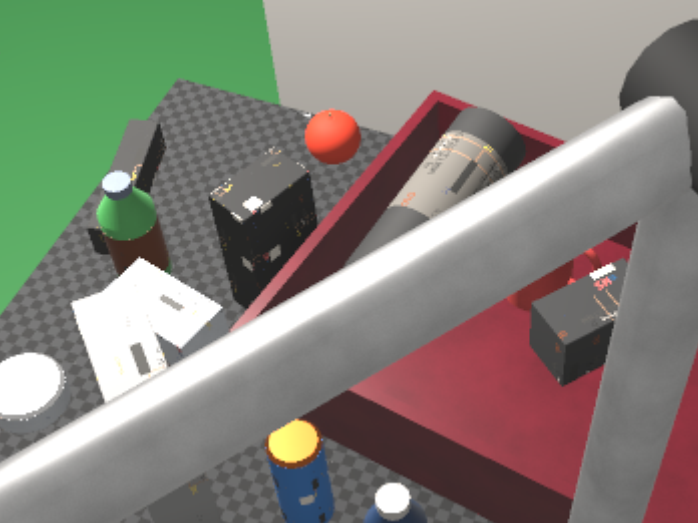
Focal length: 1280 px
> Does the camera see point (211, 509) at a greater distance than point (157, 145)?
Nope
> From this vantage point, how far off is the bottle located at (131, 225)?
4.6 ft
> Compute the depth of point (297, 453) in camera coordinates.
3.9 ft
> Straight-line distance, point (261, 417) to the bottle located at (131, 225)?
2.7 ft
> What's the range from the camera to point (544, 393)?
4.4 ft
> What is the direct line distance between point (157, 145) and point (534, 487)?
2.3 ft
> Estimate the true distance between point (211, 509) and point (544, 393).
1.2 ft
> Between point (534, 487) and point (329, 257), what's closest to the camera?
Point (534, 487)
